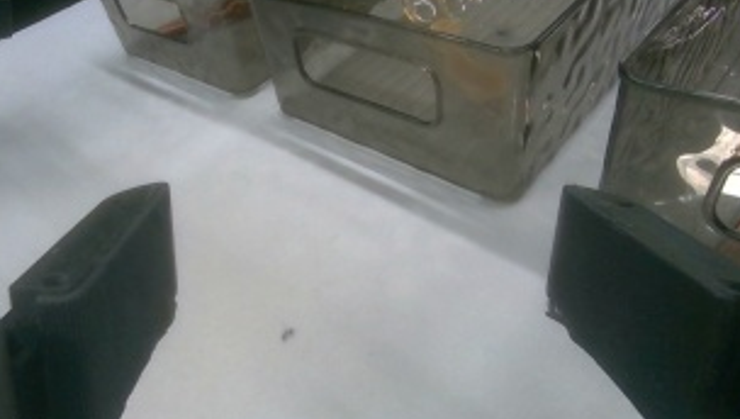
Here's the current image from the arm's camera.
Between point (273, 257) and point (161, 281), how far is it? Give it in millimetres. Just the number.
151
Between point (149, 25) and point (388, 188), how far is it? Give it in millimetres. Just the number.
212
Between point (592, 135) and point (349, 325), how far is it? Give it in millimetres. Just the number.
150
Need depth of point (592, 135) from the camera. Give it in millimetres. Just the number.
262
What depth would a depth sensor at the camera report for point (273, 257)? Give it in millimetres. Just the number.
233
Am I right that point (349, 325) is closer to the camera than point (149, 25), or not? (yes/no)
Yes
